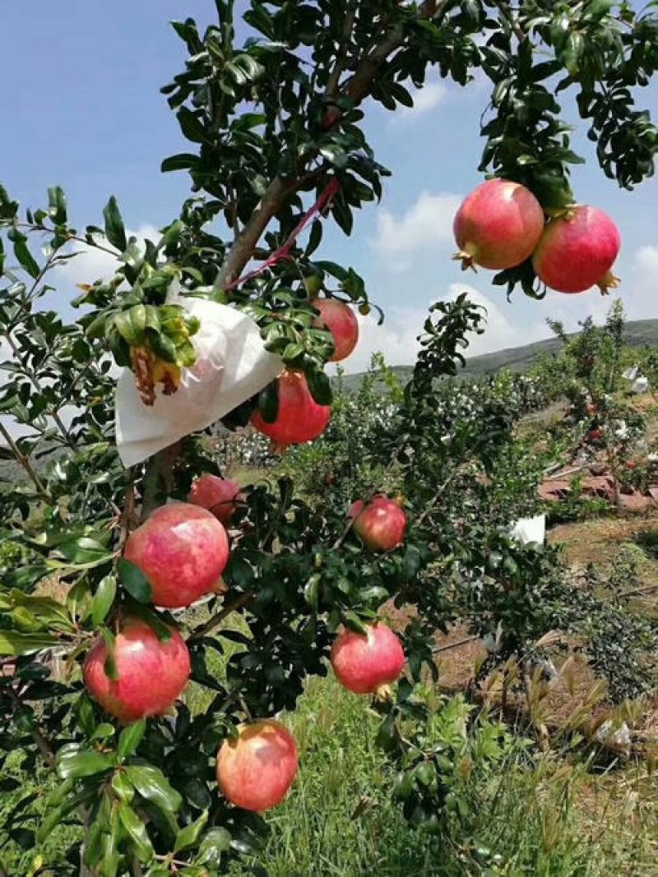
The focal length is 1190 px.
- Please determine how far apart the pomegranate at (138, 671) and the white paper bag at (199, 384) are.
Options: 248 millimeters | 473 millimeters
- 248 millimeters
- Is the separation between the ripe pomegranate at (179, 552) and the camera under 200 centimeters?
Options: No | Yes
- Yes
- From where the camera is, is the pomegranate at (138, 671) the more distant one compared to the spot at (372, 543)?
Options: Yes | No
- No
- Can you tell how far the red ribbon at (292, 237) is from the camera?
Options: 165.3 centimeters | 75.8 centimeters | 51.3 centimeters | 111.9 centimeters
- 111.9 centimeters
